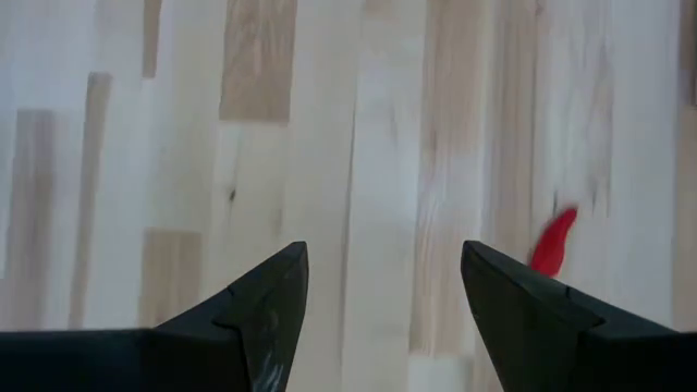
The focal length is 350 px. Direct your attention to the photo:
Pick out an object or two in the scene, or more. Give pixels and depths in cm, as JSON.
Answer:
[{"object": "small red chili", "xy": [553, 242], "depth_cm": 22.7}]

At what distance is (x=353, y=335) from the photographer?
0.230 m

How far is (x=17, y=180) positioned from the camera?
0.748ft

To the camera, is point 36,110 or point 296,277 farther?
point 36,110

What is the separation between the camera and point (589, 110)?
0.239 metres

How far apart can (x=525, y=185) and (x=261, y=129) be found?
179mm

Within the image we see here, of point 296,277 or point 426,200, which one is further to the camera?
point 426,200

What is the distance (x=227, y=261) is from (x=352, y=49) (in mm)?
162

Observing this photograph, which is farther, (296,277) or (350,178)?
(350,178)

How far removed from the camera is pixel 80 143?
23.0cm

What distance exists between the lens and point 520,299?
0.075 metres

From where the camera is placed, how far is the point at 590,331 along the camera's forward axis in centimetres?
5.7

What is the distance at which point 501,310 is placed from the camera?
8.3 cm

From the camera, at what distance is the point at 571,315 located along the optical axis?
63mm

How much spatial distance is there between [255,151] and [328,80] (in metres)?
0.068

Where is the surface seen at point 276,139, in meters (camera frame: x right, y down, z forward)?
(-0.050, -0.038, 0.233)

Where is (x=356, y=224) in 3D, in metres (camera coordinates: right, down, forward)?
(0.003, 0.017, 0.232)

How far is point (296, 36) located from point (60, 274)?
0.219 meters
